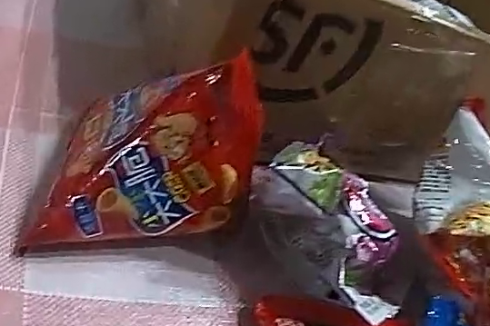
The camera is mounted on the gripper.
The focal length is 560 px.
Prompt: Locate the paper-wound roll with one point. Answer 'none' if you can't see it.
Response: none

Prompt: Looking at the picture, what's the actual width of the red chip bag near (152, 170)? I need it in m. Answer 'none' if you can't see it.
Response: 0.072

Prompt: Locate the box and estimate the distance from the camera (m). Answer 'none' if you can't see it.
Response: (334, 34), 0.265 m

